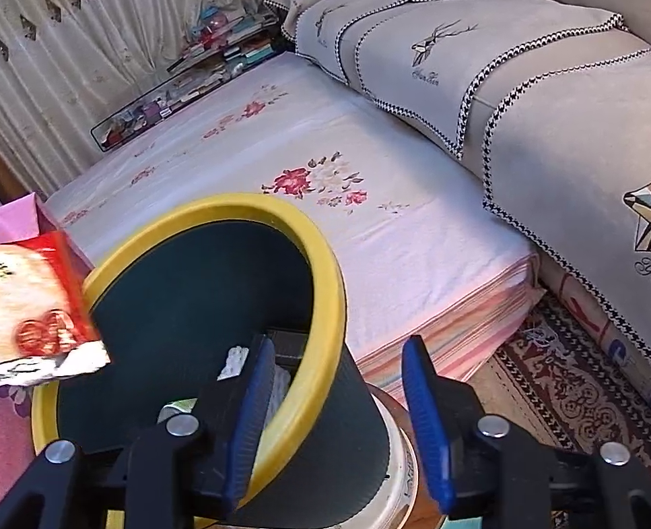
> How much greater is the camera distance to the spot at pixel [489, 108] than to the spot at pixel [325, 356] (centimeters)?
49.0
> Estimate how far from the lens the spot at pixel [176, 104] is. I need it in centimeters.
215.2
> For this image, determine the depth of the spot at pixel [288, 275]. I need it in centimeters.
30.2
